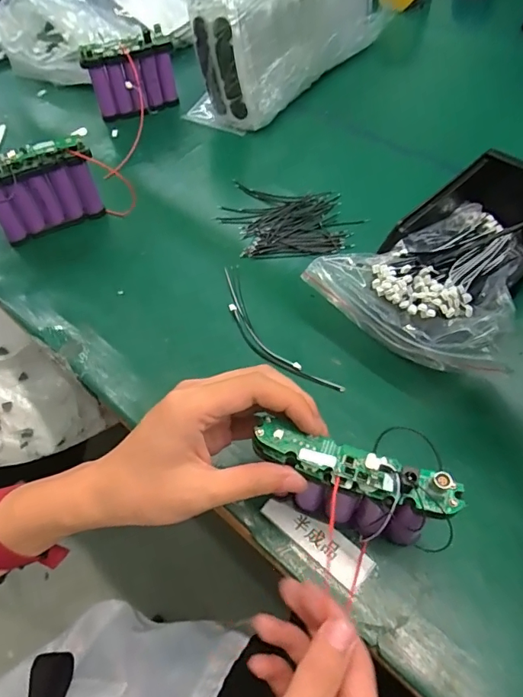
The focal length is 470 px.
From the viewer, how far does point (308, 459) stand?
0.262m

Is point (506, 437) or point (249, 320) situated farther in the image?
point (249, 320)

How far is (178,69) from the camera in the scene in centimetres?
78.6

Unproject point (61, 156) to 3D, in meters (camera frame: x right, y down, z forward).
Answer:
(-0.206, -0.196, 0.482)

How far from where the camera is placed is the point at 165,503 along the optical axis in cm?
26.2

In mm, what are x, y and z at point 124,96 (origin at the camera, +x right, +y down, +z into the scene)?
(-192, -352, 663)

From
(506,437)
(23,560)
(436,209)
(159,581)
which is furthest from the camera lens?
(159,581)

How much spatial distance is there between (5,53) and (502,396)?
932mm

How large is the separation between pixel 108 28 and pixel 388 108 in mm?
420

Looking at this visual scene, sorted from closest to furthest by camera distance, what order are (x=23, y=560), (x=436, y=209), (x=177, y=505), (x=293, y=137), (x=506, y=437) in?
(x=177, y=505) < (x=23, y=560) < (x=506, y=437) < (x=436, y=209) < (x=293, y=137)

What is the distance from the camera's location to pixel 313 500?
1.052 feet

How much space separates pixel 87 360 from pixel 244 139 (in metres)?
0.384

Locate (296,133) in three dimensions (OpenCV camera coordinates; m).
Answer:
(0.048, -0.295, 0.656)

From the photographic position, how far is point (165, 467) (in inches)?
10.38

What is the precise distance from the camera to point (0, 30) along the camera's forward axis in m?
0.815

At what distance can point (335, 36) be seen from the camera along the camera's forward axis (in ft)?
2.212

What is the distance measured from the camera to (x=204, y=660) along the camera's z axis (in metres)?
0.429

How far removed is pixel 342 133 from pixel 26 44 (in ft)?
1.784

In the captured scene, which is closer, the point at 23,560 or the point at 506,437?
the point at 23,560

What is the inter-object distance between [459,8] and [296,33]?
17.88 inches

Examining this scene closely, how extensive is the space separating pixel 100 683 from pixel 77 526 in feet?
0.771

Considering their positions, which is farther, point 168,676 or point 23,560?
point 168,676

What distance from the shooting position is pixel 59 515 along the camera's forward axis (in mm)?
279
